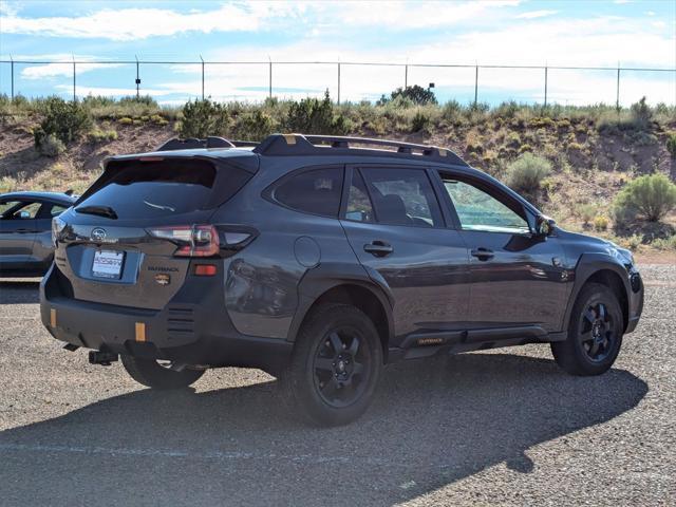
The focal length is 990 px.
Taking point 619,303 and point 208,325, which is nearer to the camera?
point 208,325

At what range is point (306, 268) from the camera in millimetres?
6297

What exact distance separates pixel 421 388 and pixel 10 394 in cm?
320

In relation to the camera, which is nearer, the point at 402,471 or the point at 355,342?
the point at 402,471

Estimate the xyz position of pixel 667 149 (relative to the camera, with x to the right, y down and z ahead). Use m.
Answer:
(13.67, -4.32, 41.16)

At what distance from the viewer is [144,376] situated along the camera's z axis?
7.57m

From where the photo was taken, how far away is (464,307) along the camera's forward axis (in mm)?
7383

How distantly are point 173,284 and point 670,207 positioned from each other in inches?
1052

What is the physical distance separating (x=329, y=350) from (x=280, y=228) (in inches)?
36.1

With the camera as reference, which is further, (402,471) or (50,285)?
(50,285)

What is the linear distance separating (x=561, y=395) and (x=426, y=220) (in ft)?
5.84

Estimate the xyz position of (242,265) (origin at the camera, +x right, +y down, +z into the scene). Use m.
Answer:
(-0.58, 0.07, 6.02)

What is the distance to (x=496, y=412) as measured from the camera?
23.3ft

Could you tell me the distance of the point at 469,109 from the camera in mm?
46969

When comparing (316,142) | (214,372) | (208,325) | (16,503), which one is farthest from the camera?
(214,372)

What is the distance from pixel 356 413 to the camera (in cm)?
665

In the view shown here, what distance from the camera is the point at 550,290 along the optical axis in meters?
8.09

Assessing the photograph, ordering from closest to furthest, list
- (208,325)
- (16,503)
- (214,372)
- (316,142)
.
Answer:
(16,503)
(208,325)
(316,142)
(214,372)

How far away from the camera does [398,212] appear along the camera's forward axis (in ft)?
23.4

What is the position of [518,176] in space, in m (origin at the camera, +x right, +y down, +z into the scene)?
(6.64, -2.82, 36.50)

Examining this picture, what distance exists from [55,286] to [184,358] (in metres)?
1.32

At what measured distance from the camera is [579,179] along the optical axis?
126ft

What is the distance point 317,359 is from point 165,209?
54.2 inches
